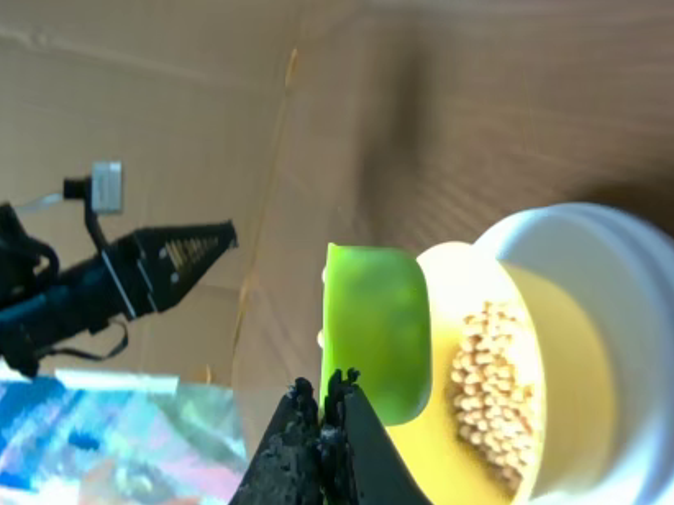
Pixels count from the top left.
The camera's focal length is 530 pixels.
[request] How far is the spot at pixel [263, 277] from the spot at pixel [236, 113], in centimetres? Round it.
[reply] 30 centimetres
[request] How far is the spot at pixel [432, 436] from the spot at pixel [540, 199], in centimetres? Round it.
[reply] 14 centimetres
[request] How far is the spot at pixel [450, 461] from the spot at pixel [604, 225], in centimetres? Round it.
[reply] 13 centimetres
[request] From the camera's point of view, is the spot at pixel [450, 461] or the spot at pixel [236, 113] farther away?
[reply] The spot at pixel [236, 113]
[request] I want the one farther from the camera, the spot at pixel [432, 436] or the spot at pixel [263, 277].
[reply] The spot at pixel [263, 277]
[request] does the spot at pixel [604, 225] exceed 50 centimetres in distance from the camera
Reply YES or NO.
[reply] NO
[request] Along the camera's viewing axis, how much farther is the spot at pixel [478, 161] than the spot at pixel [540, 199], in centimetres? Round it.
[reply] 6 centimetres
